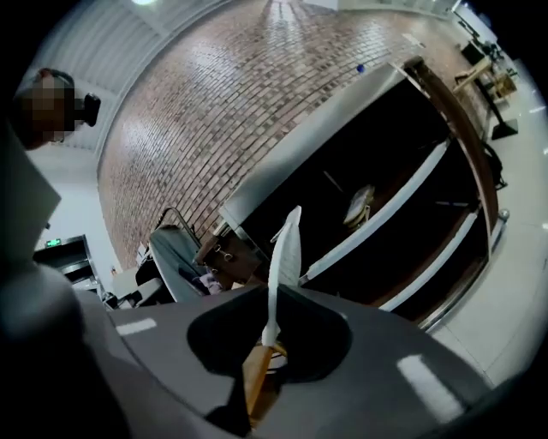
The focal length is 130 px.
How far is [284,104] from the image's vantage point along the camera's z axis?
0.708 meters

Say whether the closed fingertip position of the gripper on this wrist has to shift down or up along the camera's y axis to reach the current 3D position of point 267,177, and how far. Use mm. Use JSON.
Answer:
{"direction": "up", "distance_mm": 154}

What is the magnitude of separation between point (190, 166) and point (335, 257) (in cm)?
114.2

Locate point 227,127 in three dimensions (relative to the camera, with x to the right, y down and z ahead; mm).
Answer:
(-352, -672, 799)

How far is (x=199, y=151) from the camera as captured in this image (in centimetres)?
85.9

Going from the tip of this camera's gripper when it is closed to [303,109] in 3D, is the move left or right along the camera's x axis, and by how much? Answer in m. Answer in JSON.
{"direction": "right", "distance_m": 0.191}

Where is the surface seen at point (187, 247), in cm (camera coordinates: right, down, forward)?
(-56.5, 18.1, 72.5)

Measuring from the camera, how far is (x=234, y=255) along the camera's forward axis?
403mm

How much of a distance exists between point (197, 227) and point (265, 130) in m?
0.871

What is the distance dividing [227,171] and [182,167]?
1.506 feet

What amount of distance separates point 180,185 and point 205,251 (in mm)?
868

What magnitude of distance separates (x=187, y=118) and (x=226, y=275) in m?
1.342

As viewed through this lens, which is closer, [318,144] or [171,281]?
[318,144]

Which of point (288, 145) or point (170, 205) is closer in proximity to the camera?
point (288, 145)

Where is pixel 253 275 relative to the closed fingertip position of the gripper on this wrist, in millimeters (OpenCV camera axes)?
(-59, 113, 253)

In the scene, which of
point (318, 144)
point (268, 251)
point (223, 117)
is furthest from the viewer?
point (223, 117)

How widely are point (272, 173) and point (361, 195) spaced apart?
1.034ft

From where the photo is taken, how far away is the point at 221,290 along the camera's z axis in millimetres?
578

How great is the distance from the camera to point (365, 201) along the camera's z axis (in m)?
0.357

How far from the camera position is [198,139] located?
33.57 inches

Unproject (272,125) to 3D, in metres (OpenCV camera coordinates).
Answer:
(-0.018, -0.614, 0.742)

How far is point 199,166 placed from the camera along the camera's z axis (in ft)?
2.864

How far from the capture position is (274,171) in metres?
0.295

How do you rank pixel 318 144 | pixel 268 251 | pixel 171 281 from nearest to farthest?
pixel 318 144, pixel 268 251, pixel 171 281

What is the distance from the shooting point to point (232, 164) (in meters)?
0.821

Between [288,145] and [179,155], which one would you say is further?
[179,155]

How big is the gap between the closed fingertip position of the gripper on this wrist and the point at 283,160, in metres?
0.261
